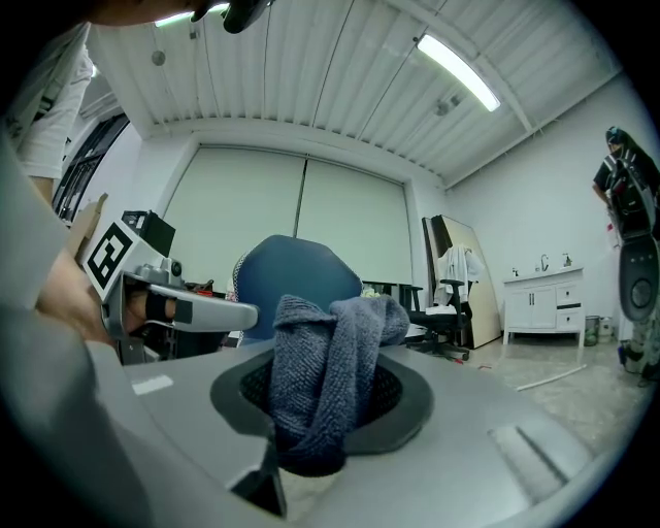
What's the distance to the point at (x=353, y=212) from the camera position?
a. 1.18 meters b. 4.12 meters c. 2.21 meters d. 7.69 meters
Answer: c.
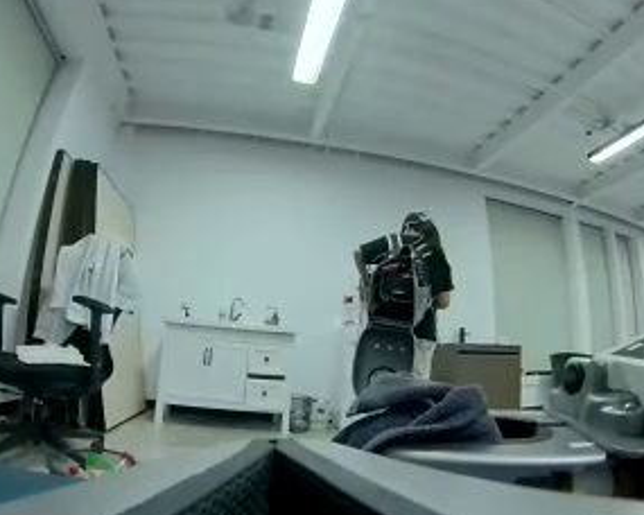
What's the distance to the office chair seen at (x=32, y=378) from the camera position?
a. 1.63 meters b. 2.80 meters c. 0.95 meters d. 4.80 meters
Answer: c.
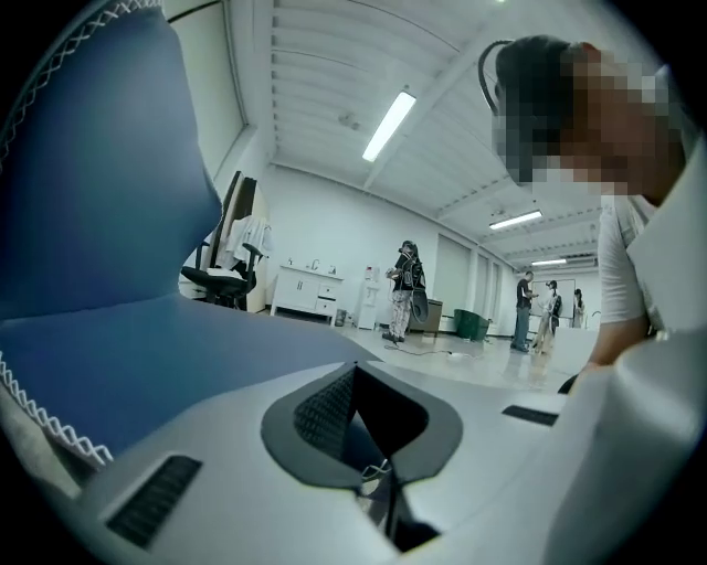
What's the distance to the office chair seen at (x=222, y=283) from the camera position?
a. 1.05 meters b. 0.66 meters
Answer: a.
